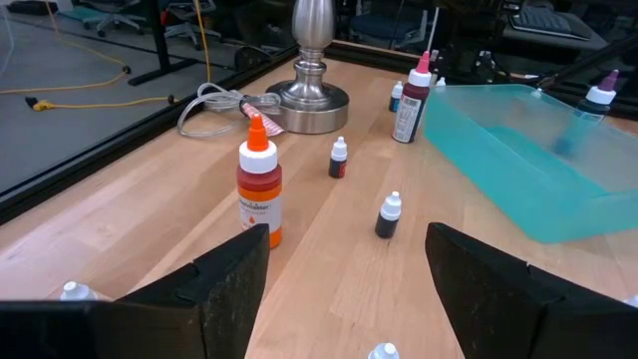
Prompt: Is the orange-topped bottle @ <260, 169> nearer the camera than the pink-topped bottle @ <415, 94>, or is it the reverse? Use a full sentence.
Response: Between the orange-topped bottle @ <260, 169> and the pink-topped bottle @ <415, 94>, the one closer to the camera is the orange-topped bottle.

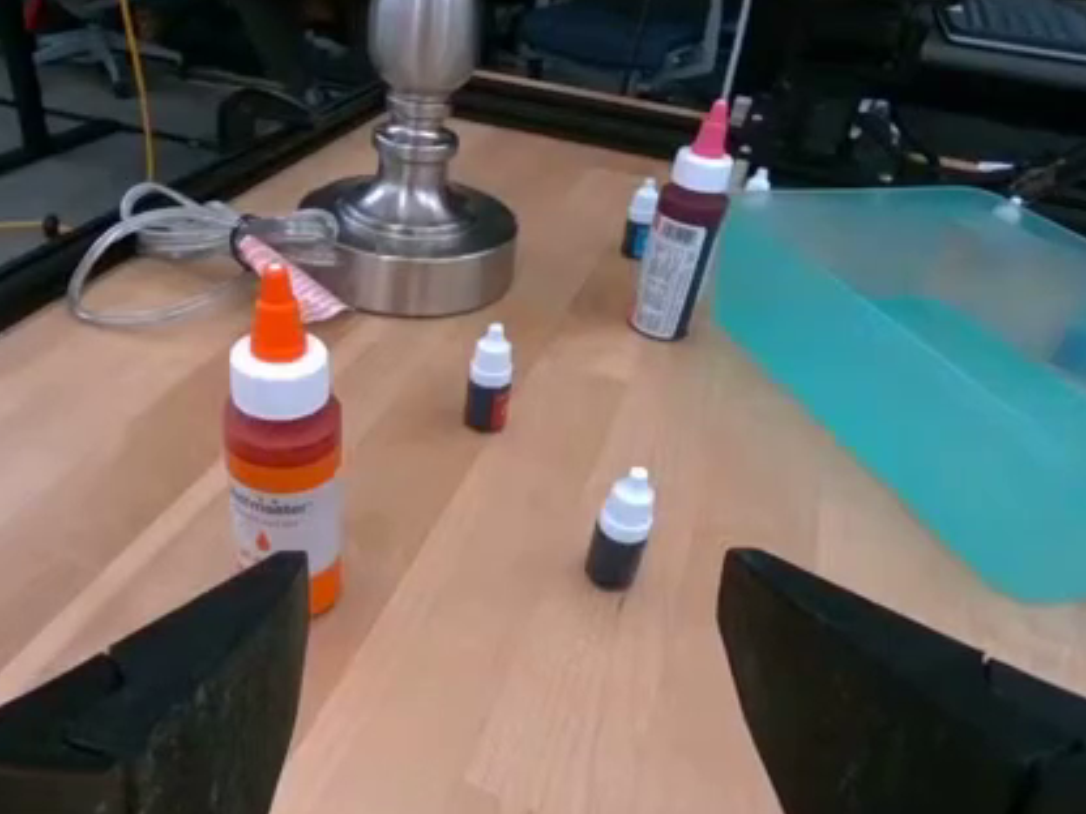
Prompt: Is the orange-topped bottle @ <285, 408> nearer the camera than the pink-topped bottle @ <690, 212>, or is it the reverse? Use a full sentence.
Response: Between the orange-topped bottle @ <285, 408> and the pink-topped bottle @ <690, 212>, the one closer to the camera is the orange-topped bottle.

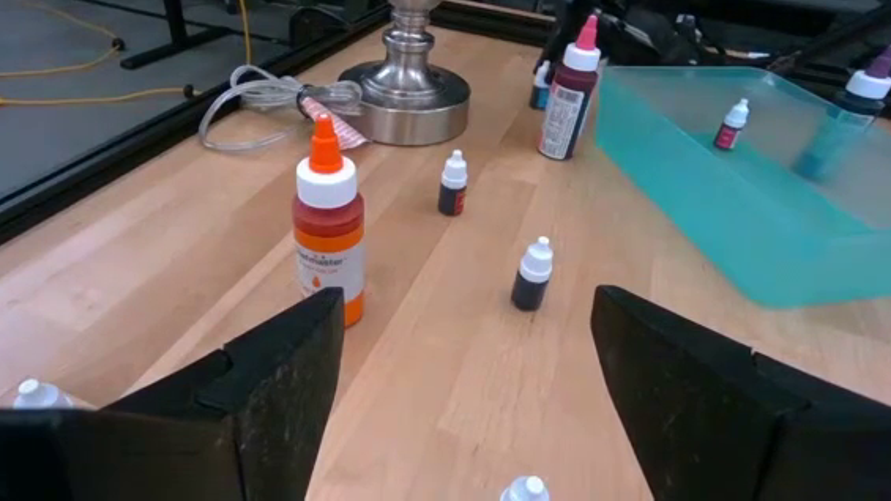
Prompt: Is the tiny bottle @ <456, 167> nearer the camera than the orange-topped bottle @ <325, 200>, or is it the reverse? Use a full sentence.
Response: Between the tiny bottle @ <456, 167> and the orange-topped bottle @ <325, 200>, the one closer to the camera is the orange-topped bottle.

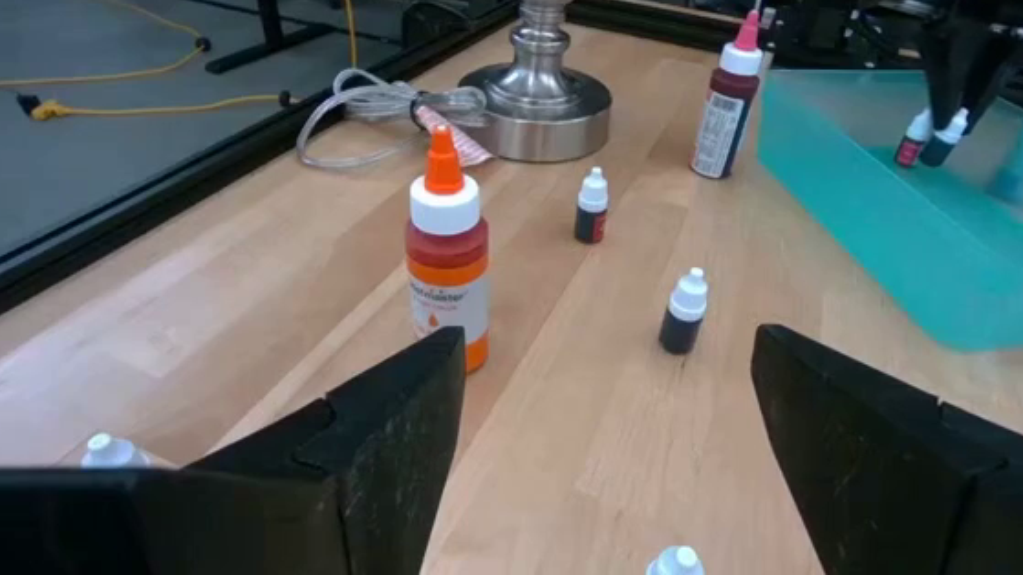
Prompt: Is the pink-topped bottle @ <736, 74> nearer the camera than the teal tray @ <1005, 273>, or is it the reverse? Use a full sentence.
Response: Between the pink-topped bottle @ <736, 74> and the teal tray @ <1005, 273>, the one closer to the camera is the teal tray.

